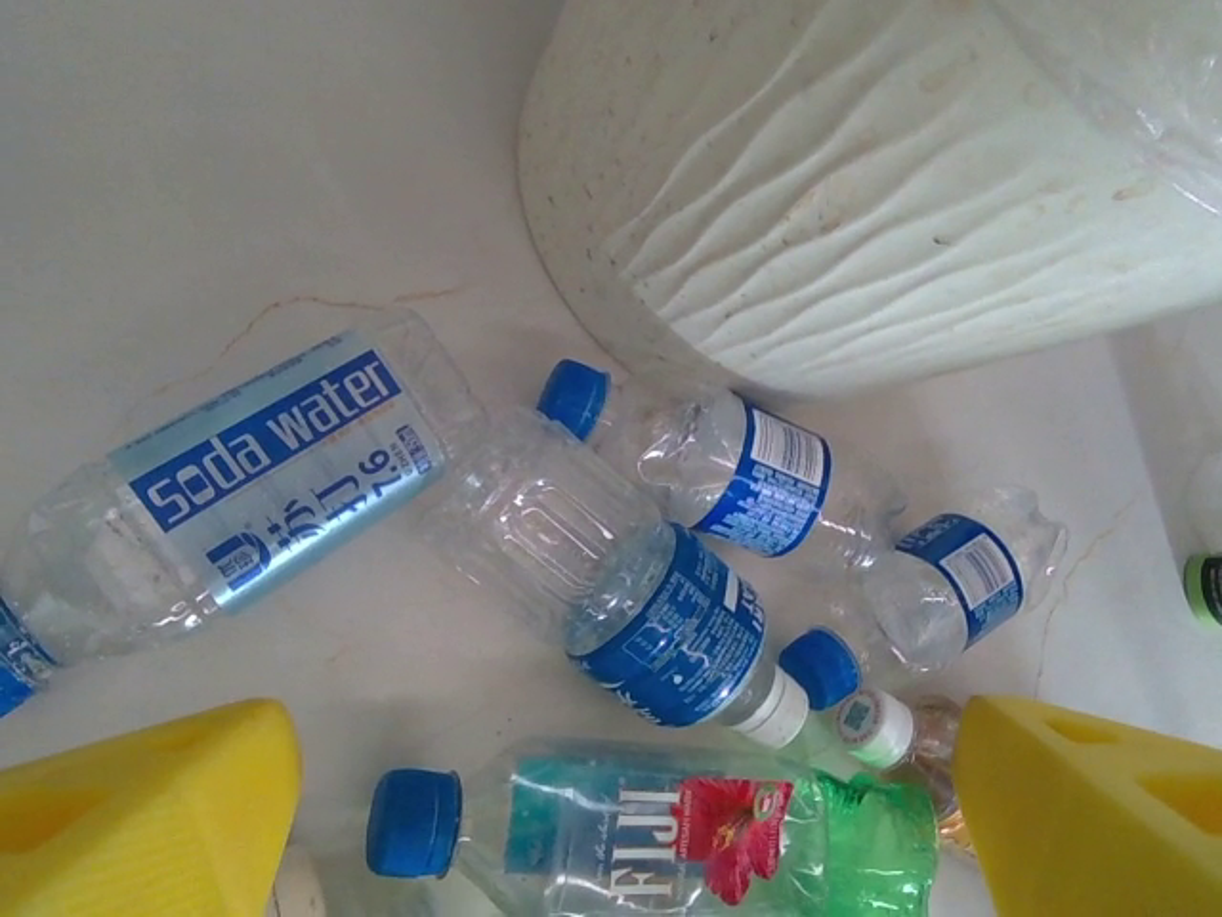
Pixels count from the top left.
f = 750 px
Q1. Bucketing x into two bins where bin 0 is the right half, which does the blue-capped bottle near (176, 530) fall in, column 1 or column 0?
A1. column 1

Q2. With zero at the image's left edge, would a horizontal ruler reading at the blue-labelled bottle near (537, 520) exceed one at the blue-capped bottle near (176, 530)?
A2. yes

